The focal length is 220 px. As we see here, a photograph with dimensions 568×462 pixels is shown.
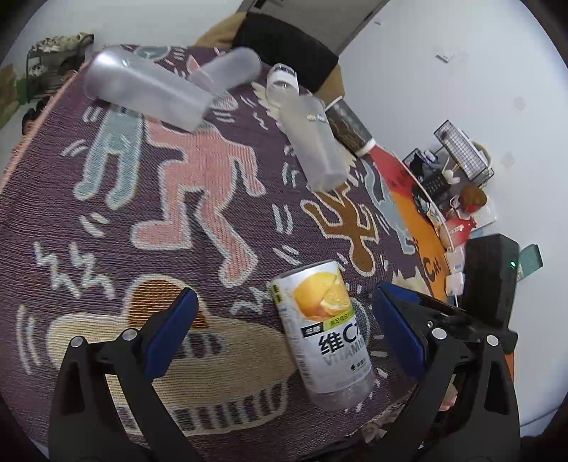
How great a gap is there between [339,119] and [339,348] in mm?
440

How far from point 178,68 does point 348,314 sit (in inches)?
19.39

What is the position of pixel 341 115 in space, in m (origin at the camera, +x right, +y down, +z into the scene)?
(0.125, -0.245, 0.420)

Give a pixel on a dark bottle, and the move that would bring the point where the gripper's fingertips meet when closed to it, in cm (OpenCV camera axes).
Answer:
(350, 126), offset (14.7, -25.8, 30.0)

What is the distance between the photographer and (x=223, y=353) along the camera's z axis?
15.2cm

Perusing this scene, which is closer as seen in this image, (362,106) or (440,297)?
(440,297)

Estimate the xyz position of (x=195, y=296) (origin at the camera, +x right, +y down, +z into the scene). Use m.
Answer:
(-0.048, 0.037, 0.109)

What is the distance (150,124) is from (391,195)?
505mm

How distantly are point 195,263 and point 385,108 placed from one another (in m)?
1.308

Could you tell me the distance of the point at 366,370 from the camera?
0.141 metres

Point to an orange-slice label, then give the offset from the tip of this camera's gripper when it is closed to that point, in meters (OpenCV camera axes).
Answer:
(325, 331), offset (0.031, 0.041, 0.016)

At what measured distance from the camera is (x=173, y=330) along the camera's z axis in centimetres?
8.0

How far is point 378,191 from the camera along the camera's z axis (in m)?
0.455

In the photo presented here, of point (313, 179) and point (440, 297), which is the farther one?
point (440, 297)

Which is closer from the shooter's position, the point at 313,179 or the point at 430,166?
the point at 313,179

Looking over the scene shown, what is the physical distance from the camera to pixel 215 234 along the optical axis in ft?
0.664

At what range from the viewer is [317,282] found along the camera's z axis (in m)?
0.159

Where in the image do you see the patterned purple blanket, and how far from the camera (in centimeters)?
(178, 213), 19.2 centimeters

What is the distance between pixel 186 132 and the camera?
0.809 feet

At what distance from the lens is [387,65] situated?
0.981 metres
